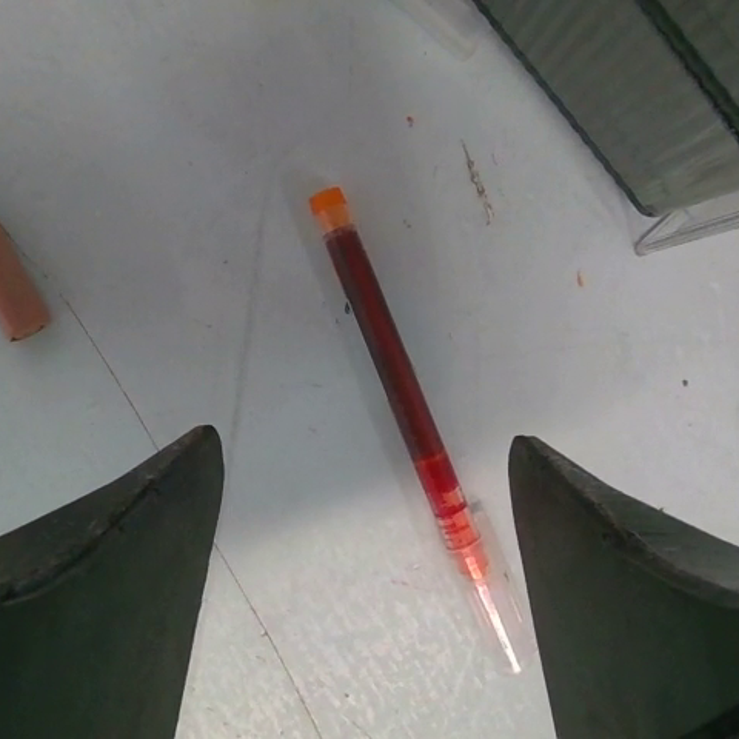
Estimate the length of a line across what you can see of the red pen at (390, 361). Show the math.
Physical size ≈ 14.4 cm
Endpoints: (318, 195), (521, 662)
Size in pixels = √((521 - 318)² + (662 - 195)²) = 509 px
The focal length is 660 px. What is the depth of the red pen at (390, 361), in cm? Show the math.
Depth = focal length · physical size / size in pixels = 660 · 14.4 / 509 = 18.7 cm
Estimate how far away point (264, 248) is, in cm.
18.0
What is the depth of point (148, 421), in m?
0.179
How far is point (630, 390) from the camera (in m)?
0.191
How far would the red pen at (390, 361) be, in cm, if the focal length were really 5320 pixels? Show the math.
Depth = focal length · physical size / size in pixels = 5320 · 14.4 / 509 = 150.5 cm
